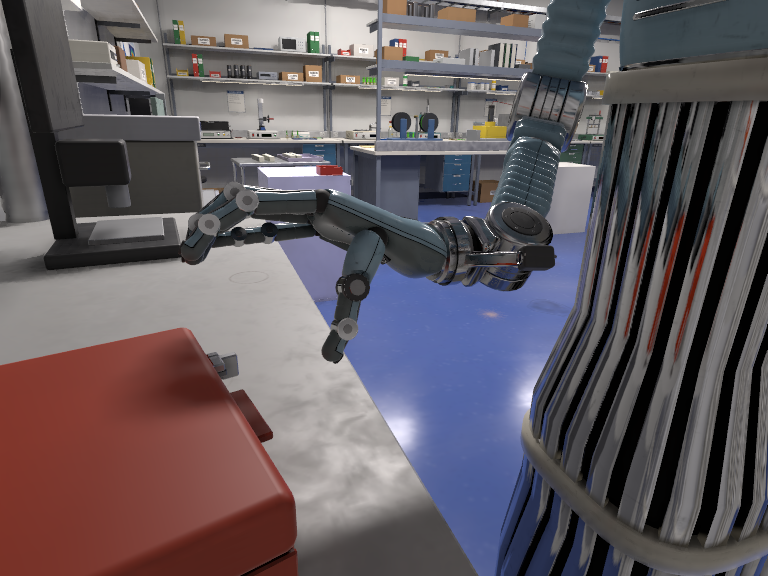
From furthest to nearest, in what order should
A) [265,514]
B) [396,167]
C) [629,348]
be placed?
[396,167]
[629,348]
[265,514]

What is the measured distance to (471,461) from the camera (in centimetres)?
164.6

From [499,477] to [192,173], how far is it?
1.474 metres

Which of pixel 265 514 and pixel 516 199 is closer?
pixel 265 514

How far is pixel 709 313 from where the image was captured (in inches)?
17.91

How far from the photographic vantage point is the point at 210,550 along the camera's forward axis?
0.635ft

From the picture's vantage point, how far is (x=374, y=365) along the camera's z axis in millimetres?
2270

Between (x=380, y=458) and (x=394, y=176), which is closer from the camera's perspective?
(x=380, y=458)

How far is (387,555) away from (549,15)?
2.080 ft

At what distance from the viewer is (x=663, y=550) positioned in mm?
480

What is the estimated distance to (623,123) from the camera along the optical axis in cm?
49.4

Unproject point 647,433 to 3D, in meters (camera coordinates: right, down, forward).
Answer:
(0.275, 0.152, 0.481)

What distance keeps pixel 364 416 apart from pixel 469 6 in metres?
7.105

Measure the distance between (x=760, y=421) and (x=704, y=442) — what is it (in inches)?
2.53

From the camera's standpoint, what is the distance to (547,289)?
10.977ft

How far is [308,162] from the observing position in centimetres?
368.4

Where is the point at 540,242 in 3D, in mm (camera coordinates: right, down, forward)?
(145, -42, 427)

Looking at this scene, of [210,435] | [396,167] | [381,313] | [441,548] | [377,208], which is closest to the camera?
[210,435]

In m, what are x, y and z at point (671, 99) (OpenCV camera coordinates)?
(0.267, -0.175, 0.429)

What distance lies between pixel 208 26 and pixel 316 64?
4.272ft

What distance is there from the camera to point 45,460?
23.1cm

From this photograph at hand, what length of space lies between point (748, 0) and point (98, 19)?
361.7 centimetres

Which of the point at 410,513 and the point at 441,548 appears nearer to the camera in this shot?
the point at 441,548
